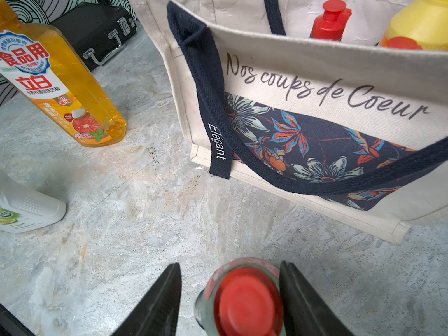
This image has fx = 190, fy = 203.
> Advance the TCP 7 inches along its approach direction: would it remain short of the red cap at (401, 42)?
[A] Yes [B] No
B
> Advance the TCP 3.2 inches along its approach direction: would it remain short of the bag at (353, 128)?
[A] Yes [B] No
A
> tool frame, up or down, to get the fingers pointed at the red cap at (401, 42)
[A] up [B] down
A
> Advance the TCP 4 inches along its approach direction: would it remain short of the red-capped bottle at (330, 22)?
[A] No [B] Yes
B
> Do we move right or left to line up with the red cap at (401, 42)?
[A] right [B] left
A
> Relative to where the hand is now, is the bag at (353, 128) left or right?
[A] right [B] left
A
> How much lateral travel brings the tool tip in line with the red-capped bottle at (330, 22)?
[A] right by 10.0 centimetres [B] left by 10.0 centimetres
A
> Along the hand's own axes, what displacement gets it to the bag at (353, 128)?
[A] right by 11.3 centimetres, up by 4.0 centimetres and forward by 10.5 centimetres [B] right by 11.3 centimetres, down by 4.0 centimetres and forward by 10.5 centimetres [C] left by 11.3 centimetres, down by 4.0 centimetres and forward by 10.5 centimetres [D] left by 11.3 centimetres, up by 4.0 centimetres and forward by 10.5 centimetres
A
